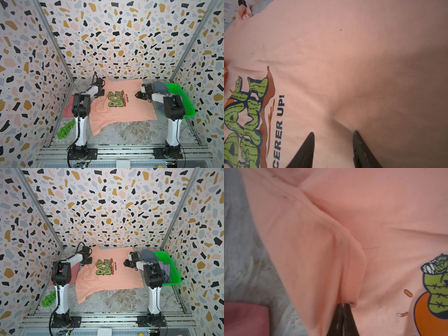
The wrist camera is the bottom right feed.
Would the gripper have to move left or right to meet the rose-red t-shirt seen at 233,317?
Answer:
Left
